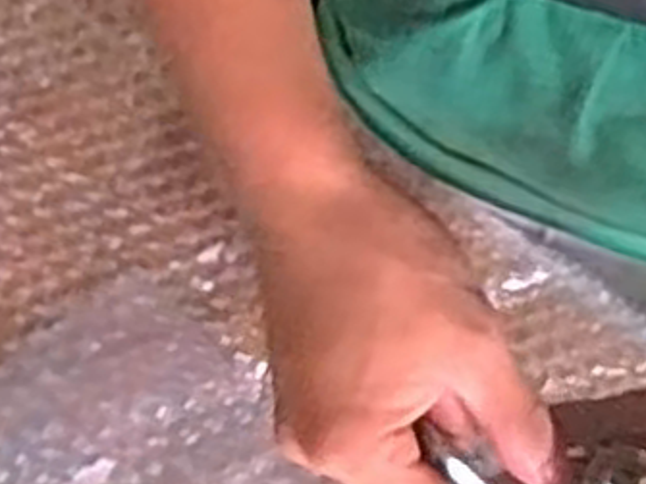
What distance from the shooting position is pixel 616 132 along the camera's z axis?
449 millimetres

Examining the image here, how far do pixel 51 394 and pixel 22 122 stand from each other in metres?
0.120

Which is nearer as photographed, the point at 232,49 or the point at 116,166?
the point at 232,49

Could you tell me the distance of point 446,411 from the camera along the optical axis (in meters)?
0.446

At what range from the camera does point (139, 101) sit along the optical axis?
599 millimetres

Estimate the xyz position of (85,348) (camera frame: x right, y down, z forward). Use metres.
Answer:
(-0.096, 0.043, 0.566)

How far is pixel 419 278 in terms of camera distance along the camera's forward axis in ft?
1.378

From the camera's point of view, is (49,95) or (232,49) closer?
(232,49)

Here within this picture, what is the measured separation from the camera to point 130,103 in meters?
0.599

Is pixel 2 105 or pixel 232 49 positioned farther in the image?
pixel 2 105

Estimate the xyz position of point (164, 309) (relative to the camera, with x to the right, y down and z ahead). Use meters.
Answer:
(-0.065, 0.028, 0.570)

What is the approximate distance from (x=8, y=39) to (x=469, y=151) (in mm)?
218

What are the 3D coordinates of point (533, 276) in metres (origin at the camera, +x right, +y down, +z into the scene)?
(0.086, 0.014, 0.568)

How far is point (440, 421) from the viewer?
0.445 metres

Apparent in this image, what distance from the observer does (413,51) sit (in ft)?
1.561

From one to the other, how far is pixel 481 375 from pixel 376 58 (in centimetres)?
12.9

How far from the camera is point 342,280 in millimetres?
419

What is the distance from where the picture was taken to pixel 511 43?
44.3 centimetres

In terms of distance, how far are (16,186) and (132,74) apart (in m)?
0.068

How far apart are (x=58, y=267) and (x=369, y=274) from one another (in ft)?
0.663

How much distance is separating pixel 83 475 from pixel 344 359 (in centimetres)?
17.9
